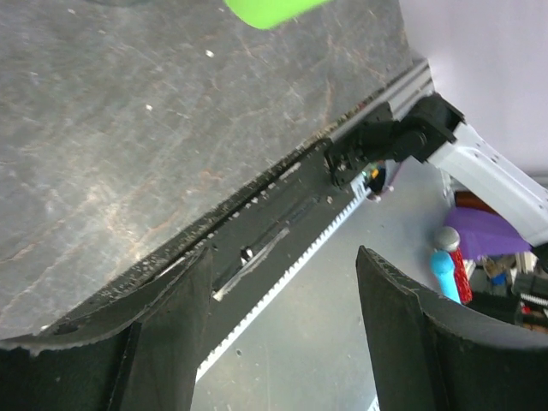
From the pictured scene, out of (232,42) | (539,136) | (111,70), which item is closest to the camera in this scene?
(111,70)

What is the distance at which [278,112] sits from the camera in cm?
48.4

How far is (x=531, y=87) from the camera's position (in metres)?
0.682

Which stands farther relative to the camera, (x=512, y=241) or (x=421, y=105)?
(x=512, y=241)

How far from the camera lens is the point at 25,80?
297mm

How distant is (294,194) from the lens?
506 mm

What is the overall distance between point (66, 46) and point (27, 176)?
0.113m

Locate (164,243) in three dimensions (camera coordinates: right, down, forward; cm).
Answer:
(-11.1, 3.9, 38.2)

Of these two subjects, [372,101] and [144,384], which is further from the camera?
[372,101]

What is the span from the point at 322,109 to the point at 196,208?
25.3cm

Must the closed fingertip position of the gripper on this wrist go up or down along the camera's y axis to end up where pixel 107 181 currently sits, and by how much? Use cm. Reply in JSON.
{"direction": "up", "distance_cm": 4.0}

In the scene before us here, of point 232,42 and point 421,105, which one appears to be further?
point 421,105

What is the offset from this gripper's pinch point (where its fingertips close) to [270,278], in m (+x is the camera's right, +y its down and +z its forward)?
(-0.009, 0.075, 0.330)

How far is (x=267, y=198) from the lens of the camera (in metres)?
0.474

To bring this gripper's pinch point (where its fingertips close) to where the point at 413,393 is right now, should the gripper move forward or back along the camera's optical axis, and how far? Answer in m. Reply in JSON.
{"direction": "back", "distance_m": 0.068}

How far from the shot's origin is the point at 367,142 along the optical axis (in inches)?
22.51

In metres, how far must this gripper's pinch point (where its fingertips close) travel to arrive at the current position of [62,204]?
0.249

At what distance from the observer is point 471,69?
28.75 inches

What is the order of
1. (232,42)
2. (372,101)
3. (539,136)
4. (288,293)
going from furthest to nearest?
(539,136), (372,101), (288,293), (232,42)

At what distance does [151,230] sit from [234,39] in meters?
0.237

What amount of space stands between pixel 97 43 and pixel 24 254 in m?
0.190

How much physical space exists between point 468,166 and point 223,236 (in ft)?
1.107

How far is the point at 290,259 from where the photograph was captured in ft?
1.651

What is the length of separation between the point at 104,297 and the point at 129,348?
1.009 feet

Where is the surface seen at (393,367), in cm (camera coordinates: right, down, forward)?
(3.1, 4.3, 9.6)

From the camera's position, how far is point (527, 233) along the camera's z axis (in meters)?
0.488

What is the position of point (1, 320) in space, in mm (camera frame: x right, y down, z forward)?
(-210, 89, 292)
